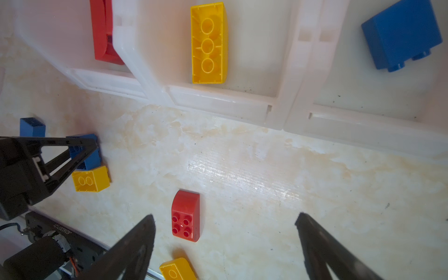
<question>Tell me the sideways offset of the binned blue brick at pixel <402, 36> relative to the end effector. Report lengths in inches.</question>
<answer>Right: 5.2 inches</answer>
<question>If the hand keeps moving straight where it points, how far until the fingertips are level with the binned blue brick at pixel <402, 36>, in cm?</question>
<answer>Around 7.0 centimeters</answer>
